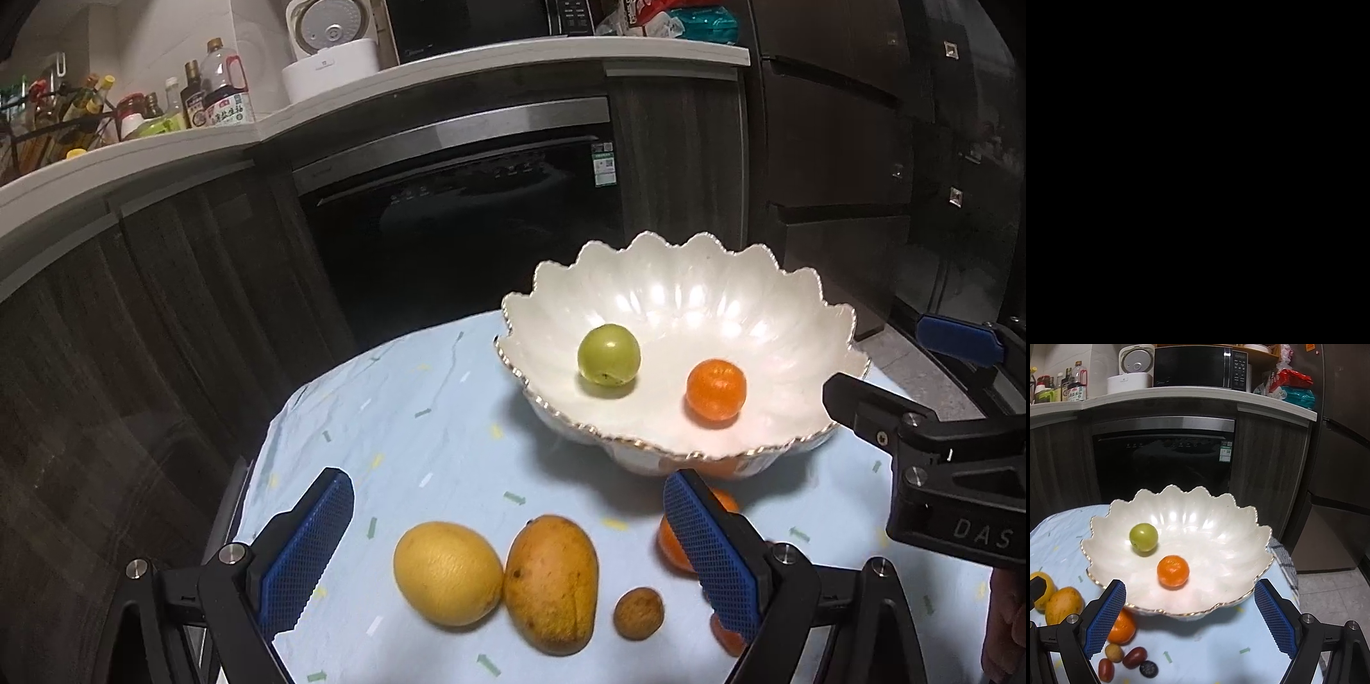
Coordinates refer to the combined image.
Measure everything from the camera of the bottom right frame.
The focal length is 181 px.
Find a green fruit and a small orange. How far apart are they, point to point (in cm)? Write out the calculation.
Green fruit: at (1143, 536), depth ≈ 28.1 cm
Small orange: at (1173, 570), depth ≈ 23.1 cm
Offset across the image ≈ 6.6 cm
Depth offset = 28.1 - 23.1 = 5.0 cm
Distance = sqrt(offset across the image^2 + depth offset^2) = sqrt(6.6^2 + 5.0^2) = 8.3 cm
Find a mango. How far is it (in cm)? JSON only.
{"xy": [1063, 605], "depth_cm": 17.4}
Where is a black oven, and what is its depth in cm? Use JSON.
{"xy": [1164, 461], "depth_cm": 68.3}
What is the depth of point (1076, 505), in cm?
65.1
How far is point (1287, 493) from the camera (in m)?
0.728
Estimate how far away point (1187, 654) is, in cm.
17.2
